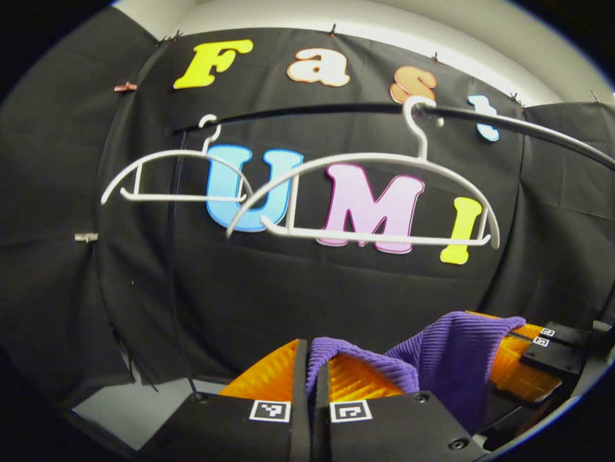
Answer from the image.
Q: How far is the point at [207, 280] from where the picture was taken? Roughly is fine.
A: 79 cm
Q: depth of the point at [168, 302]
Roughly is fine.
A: 82 cm
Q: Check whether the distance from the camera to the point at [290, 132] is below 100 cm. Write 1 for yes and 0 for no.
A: 1
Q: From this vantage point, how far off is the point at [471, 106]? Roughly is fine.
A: 66 cm
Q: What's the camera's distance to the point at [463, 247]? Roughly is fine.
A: 75 cm
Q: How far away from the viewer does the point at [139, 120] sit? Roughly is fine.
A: 67 cm
